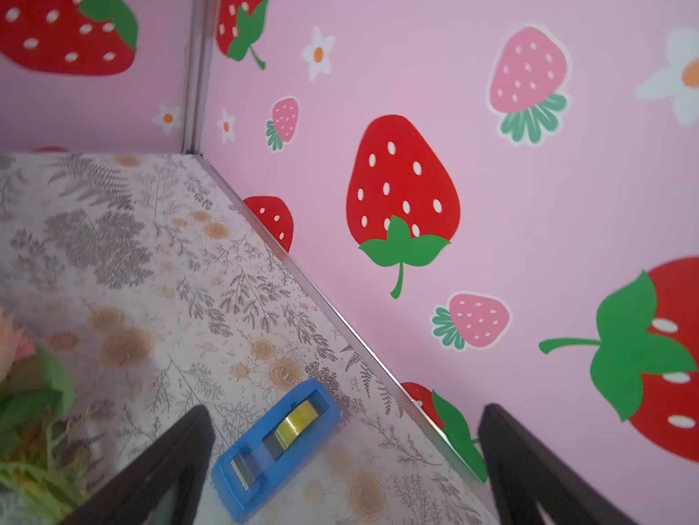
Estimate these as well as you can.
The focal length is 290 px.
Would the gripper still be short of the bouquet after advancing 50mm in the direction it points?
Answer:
yes
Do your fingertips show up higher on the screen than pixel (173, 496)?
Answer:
yes
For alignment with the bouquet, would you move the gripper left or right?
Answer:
left
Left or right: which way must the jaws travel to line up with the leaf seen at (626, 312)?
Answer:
right
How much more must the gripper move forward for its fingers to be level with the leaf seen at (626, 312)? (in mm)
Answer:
about 155mm
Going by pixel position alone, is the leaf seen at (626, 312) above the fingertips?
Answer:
yes
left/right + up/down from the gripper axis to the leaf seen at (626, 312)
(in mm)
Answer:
250mm right, then 71mm down
